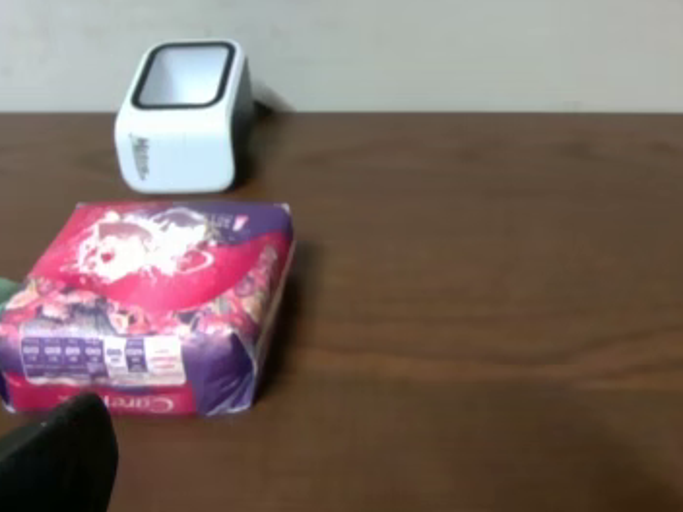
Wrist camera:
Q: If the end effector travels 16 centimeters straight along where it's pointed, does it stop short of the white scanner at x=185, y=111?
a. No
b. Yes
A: b. Yes
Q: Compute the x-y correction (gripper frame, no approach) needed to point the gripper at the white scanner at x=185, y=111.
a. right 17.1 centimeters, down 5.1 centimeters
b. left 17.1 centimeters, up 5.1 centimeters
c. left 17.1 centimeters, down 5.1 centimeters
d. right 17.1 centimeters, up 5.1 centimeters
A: c. left 17.1 centimeters, down 5.1 centimeters
